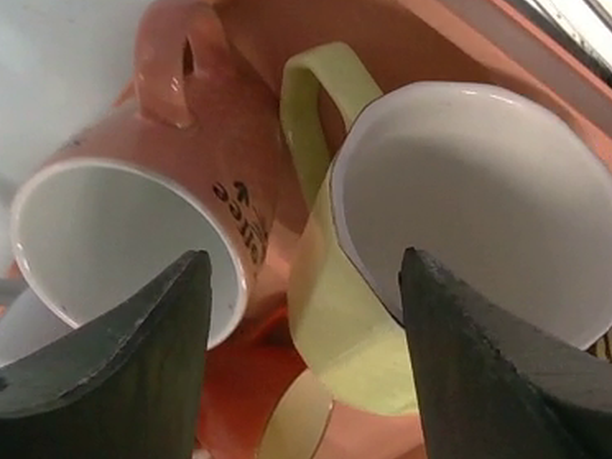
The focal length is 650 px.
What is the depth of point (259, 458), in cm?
26.7
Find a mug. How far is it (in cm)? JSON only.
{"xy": [171, 176], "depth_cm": 15.8}
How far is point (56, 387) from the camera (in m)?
0.07
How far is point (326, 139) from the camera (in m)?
0.23
